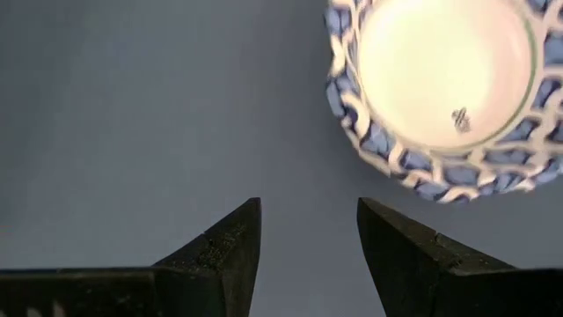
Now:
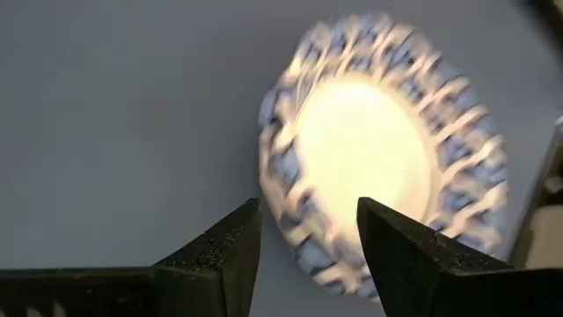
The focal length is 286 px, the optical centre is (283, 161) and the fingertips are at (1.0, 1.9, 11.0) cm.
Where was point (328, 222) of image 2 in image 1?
[430, 166]
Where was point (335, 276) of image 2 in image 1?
[456, 194]
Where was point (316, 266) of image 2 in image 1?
[435, 195]
